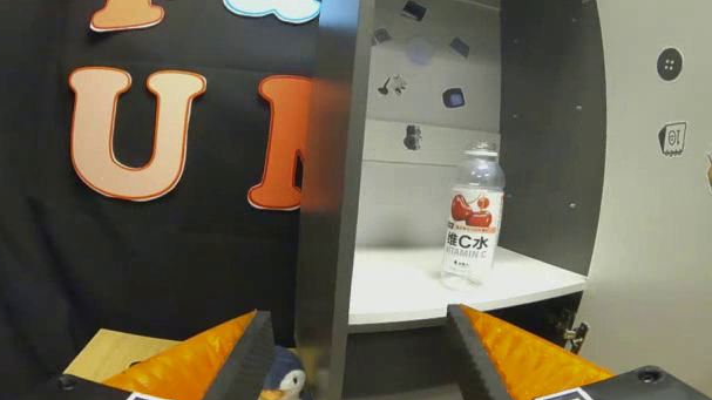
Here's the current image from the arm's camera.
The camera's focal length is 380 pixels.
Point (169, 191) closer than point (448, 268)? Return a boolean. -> false
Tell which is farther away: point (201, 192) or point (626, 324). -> point (201, 192)
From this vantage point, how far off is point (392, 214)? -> roughly 25.2 inches
